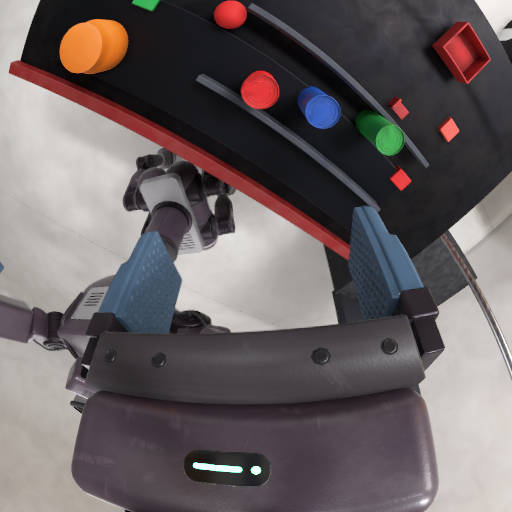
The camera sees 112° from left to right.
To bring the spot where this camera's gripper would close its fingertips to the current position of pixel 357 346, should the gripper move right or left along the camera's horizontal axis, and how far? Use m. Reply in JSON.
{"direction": "right", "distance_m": 0.025}

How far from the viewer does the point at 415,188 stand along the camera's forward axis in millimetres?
564

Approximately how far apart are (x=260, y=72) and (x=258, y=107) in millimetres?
69

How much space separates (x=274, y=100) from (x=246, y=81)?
0.173ft

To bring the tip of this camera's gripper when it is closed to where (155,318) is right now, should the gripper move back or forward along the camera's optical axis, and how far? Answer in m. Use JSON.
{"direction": "back", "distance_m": 0.018}

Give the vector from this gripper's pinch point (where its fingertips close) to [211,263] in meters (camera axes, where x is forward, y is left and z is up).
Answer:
(2.049, 0.376, -0.068)

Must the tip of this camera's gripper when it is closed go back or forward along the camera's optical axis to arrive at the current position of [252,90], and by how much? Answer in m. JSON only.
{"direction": "forward", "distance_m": 0.209}

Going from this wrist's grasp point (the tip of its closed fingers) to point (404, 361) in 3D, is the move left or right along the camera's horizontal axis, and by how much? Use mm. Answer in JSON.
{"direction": "right", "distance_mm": 36}

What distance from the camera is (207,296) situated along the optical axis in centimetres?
250.0

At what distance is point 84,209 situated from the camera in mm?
1787

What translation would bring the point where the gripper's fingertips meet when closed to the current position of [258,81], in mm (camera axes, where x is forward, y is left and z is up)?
(200, -3, 257)

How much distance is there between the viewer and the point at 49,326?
23.61 inches

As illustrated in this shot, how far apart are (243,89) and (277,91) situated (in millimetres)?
52

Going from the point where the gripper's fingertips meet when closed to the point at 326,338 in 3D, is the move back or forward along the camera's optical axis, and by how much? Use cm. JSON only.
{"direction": "back", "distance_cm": 6.9}

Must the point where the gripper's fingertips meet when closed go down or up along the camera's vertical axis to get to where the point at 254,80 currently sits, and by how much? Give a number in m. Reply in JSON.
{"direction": "up", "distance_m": 0.259}

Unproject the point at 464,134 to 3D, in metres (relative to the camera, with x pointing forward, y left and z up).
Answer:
(0.443, -0.507, 0.295)

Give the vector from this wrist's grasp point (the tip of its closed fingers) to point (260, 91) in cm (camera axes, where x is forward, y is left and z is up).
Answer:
(21.2, -0.6, 24.6)

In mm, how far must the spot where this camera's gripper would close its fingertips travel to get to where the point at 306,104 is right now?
329

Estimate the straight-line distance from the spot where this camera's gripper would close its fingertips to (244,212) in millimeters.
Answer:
1717

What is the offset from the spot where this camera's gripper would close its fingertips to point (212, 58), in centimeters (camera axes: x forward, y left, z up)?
(24.6, 8.0, 35.6)
